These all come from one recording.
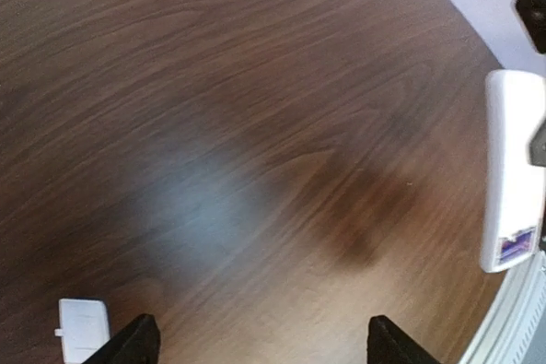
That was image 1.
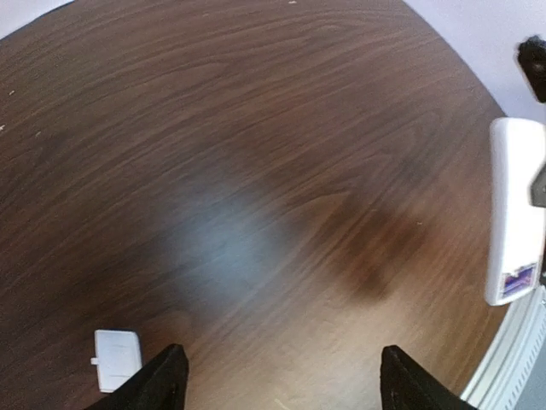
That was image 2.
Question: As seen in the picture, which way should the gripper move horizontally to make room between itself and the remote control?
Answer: Left.

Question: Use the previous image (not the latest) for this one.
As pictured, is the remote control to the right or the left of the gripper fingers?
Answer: Right.

